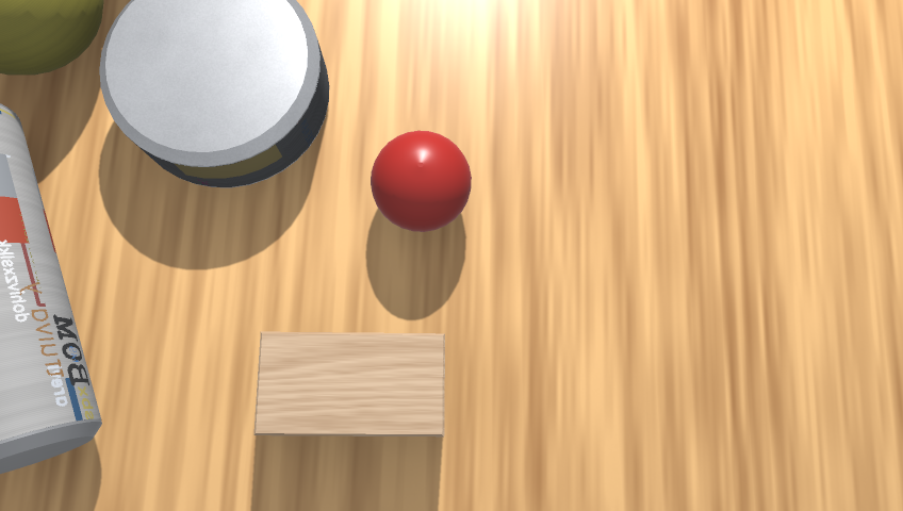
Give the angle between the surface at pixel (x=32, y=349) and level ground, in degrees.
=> 51
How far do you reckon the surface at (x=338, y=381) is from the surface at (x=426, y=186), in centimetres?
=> 7.8
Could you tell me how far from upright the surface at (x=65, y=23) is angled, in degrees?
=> 12
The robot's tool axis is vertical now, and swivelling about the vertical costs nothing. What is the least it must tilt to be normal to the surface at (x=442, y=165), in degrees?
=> 24
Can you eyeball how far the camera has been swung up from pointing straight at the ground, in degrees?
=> 12
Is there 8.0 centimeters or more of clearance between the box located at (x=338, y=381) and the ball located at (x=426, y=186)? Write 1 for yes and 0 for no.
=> 0
